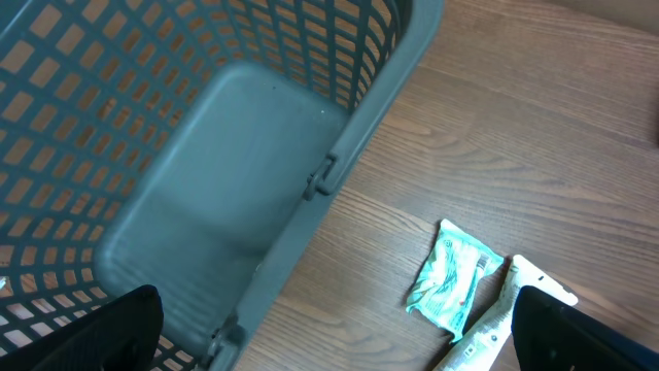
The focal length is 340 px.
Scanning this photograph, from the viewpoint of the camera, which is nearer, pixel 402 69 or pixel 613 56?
pixel 402 69

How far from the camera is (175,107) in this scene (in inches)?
17.34

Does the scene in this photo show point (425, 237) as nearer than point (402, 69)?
No

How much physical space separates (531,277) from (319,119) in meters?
0.331

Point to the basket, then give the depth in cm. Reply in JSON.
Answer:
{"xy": [237, 196], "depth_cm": 45.4}

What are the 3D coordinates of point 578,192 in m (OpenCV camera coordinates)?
(0.326, 0.007, 0.437)

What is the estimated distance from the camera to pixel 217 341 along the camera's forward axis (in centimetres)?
16.4

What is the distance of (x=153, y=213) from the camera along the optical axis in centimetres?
45.6

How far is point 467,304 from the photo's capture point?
389 millimetres

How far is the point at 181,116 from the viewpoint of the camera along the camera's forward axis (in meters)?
0.459

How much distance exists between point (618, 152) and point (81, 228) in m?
0.694

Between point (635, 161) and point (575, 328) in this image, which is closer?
point (575, 328)

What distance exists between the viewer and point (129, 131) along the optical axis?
1.297ft

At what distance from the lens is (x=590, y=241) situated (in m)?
0.423

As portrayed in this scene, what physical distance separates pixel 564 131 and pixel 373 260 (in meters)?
0.316

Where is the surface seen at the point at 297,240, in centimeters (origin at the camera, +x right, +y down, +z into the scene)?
(-1.8, 2.9, 17.9)

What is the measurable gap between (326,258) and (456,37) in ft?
1.226

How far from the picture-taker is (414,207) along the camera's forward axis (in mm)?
450
